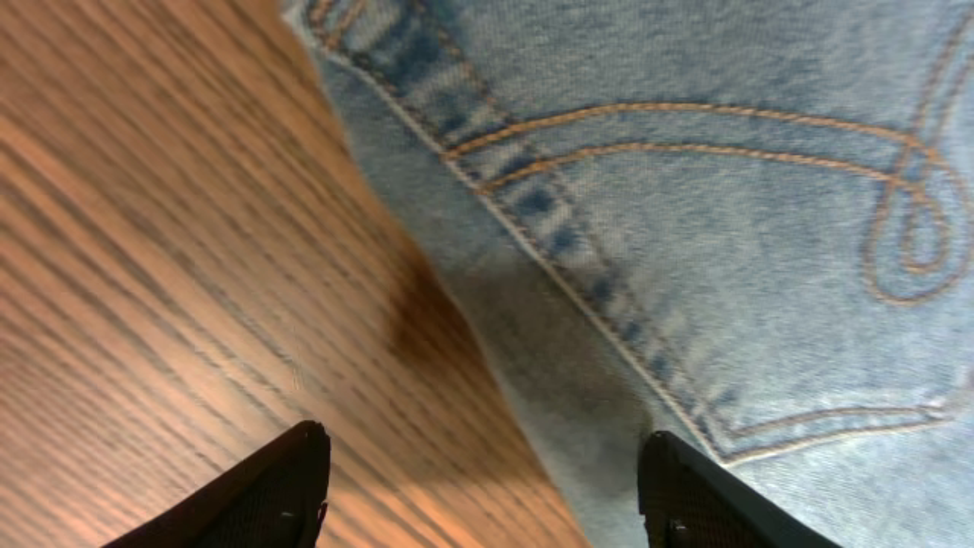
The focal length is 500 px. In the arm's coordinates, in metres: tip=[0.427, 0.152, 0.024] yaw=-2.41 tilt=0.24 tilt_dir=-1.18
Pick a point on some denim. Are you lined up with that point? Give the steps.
Denim: pixel (667, 169)
Where the gripper would land: (474, 382)
Gap right in the image ≈ 0.045 m
Gap up in the image ≈ 0.053 m
Image right, in the arm's axes = (cos(yaw), sin(yaw)) = (cos(-2.41), sin(-2.41)) = (-0.744, -0.668)
Image up, in the arm's axes = (-sin(yaw), cos(yaw)) = (0.668, -0.744)
Move = gap right · image right + gap up · image up = 0.045 · (-0.744, -0.668) + 0.053 · (0.668, -0.744) = (0.002, -0.069) m
Target = tip + move = (0.427, 0.152) + (0.002, -0.069) = (0.429, 0.083) m
Distance to move = √(0.002² + (-0.069)²) = 0.069 m
Lined up (within 0.02 m)? 0.069 ≥ 0.02, so no
